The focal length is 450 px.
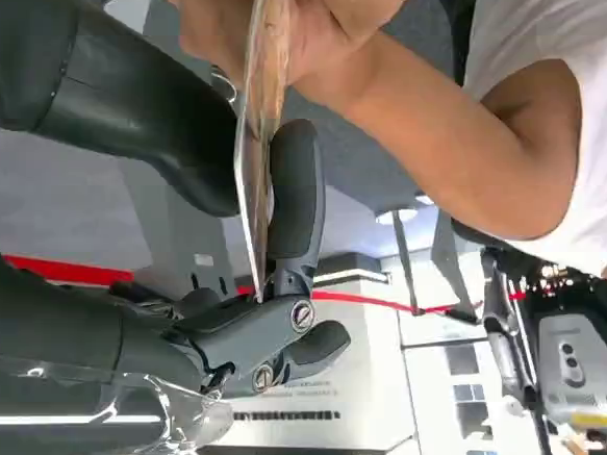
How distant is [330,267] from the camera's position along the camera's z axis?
5257 mm

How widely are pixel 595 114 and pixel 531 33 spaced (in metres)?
0.132

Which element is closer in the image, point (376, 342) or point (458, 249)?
point (458, 249)

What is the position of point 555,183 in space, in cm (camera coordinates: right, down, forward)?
(25.8, -4.5, 48.9)

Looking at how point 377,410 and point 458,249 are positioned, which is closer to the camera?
point 458,249

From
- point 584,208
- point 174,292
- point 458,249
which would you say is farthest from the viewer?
point 458,249

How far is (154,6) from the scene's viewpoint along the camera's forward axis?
1273 mm

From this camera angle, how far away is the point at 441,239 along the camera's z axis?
10.970 ft

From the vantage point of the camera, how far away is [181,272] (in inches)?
39.97

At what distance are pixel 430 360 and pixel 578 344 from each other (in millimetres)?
3780

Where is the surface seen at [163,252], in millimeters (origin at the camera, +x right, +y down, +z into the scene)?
(-328, 59, 1027)

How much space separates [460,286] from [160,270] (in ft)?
8.534

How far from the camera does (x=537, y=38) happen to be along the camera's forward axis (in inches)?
21.55

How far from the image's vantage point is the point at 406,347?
5.210m

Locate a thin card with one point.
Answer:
(257, 145)

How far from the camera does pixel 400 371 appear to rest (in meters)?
5.056

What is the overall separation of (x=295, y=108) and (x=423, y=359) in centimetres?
382.4

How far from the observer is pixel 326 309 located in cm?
509.5
